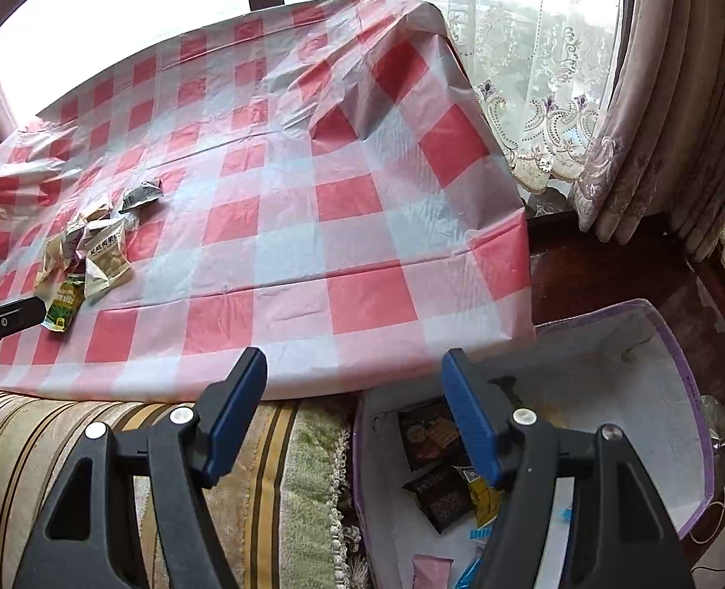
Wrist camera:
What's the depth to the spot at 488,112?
~77.4 centimeters

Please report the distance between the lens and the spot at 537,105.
~72.7 centimeters

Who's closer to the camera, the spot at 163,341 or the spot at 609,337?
the spot at 163,341

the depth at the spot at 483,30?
~55.0 centimeters

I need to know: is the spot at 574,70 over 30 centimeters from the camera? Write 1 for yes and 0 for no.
1

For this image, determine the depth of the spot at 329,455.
~17.3 centimeters

